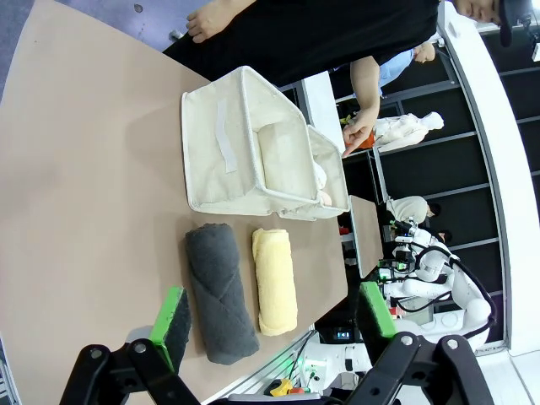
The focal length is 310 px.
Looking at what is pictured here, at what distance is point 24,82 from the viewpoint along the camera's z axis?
0.821 feet

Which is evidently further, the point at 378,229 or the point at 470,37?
the point at 470,37

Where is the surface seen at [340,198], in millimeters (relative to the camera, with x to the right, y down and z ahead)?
(227, -27, 956)

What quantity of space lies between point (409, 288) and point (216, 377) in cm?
181.5

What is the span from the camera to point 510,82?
3.32 meters

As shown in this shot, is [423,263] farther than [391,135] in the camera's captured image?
No

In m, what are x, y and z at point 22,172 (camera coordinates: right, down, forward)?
(-0.260, -0.037, 0.247)

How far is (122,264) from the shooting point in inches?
13.76

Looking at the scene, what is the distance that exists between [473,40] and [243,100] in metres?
5.09

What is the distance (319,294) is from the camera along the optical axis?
35.80 inches

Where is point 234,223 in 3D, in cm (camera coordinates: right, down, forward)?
(-6.6, 3.1, 59.0)

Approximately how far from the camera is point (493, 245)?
3.55 m

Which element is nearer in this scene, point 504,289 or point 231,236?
point 231,236

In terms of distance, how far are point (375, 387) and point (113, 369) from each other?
86 millimetres

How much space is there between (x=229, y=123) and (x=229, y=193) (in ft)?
0.36

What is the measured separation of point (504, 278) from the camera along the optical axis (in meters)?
3.31

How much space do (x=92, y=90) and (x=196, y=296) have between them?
1.074 feet

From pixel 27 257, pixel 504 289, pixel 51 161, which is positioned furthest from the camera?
pixel 504 289

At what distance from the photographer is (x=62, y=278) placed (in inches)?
10.73

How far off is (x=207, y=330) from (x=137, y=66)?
422 millimetres

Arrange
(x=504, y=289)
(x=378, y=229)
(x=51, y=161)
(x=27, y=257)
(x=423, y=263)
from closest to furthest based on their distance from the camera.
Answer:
(x=27, y=257) < (x=51, y=161) < (x=423, y=263) < (x=378, y=229) < (x=504, y=289)

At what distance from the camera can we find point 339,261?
116.7 centimetres

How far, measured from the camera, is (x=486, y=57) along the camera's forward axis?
343.1 centimetres
